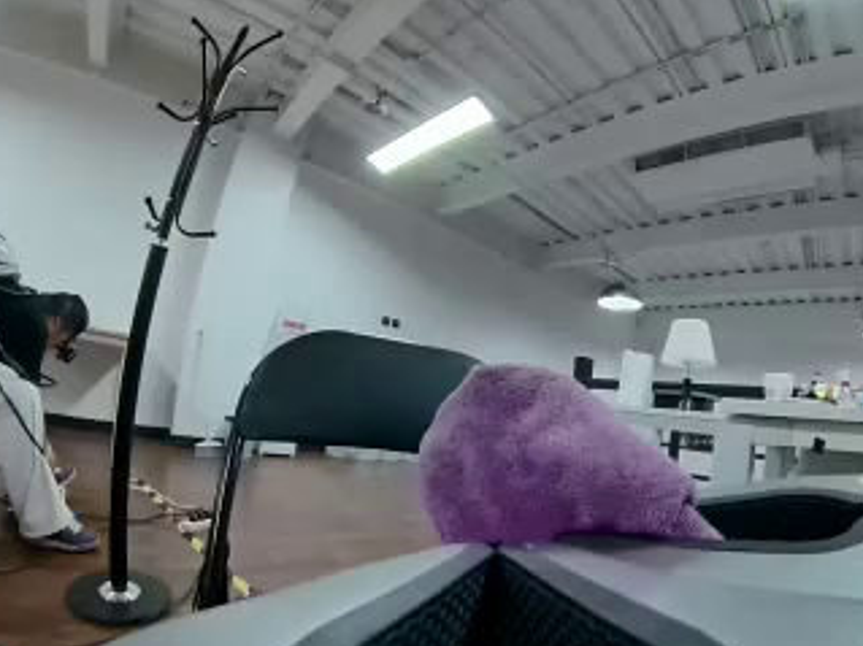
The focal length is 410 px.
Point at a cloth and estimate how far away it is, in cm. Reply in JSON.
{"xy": [553, 460], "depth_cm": 12.1}
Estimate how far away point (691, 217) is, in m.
4.160
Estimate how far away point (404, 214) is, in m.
4.021
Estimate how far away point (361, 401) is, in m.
0.577
